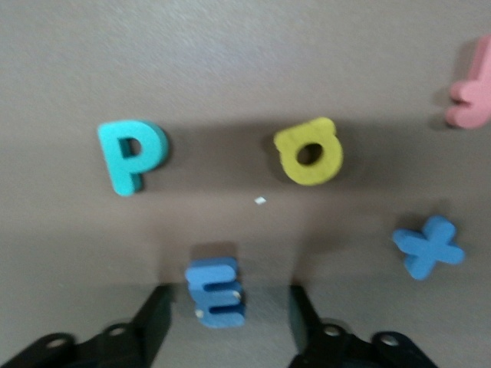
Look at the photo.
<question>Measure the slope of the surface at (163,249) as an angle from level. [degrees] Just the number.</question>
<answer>0</answer>
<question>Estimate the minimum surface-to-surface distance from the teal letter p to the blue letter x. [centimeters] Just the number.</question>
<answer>11</answer>
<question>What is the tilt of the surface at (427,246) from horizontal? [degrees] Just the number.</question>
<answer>2</answer>
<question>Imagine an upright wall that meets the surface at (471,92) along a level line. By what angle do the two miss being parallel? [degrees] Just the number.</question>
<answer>87</answer>
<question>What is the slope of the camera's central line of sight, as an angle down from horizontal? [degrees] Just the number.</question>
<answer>71</answer>
